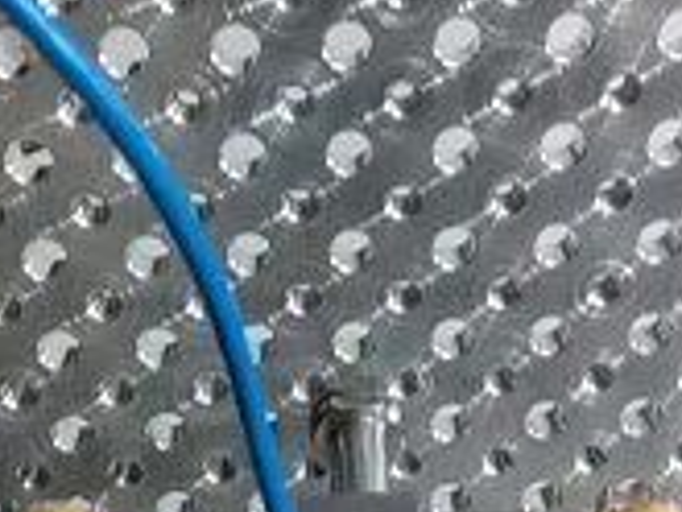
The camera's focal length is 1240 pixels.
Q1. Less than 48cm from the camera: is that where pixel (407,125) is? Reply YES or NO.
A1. YES

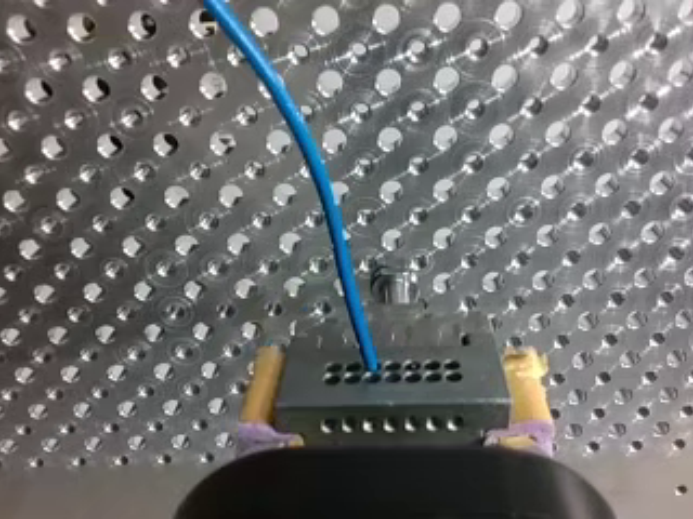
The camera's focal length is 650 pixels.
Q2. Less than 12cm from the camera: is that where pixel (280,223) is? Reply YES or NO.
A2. NO

